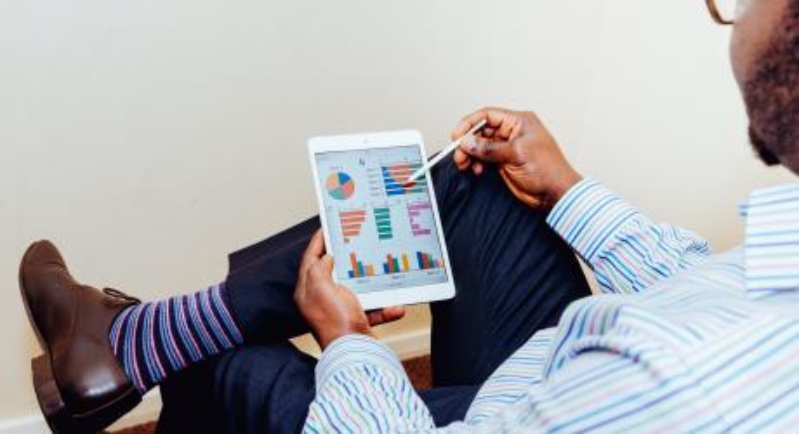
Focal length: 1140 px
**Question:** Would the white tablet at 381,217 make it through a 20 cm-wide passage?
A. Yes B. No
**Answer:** A. Yes

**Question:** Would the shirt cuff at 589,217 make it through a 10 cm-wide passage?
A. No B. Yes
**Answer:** B. Yes

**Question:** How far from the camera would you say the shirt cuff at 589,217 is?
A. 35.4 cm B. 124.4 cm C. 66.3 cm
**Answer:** B. 124.4 cm

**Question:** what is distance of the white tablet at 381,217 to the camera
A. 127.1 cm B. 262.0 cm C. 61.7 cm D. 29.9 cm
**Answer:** A. 127.1 cm

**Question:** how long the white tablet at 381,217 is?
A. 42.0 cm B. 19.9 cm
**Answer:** B. 19.9 cm

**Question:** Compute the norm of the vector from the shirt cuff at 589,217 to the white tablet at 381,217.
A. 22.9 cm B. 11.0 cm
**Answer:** A. 22.9 cm

